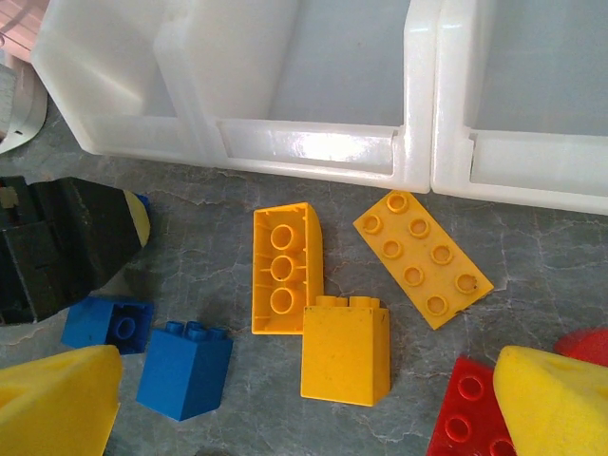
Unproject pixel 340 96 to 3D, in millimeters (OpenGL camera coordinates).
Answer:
(19, 75, -216)

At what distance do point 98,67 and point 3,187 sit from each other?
13.2 centimetres

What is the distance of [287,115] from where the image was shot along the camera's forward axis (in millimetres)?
228

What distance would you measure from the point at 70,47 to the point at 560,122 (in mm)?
283

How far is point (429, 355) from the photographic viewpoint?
0.169 meters

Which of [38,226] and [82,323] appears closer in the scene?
[38,226]

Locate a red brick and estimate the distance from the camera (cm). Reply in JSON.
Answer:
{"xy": [470, 422], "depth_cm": 13.9}

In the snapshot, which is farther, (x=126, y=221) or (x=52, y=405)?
(x=126, y=221)

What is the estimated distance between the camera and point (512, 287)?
16.2 centimetres

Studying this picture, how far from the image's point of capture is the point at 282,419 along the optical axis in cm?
19.1

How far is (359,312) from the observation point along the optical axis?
6.11 inches

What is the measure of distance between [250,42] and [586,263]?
0.645ft

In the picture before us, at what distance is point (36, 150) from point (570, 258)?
42.2 cm

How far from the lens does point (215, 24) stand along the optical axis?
0.182 meters

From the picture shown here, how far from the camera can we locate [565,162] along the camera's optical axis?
5.00 inches

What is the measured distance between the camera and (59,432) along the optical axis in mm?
71

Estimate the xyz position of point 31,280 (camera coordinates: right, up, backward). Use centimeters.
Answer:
(-12.4, -2.5, -16.5)

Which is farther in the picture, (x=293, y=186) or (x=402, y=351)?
(x=293, y=186)
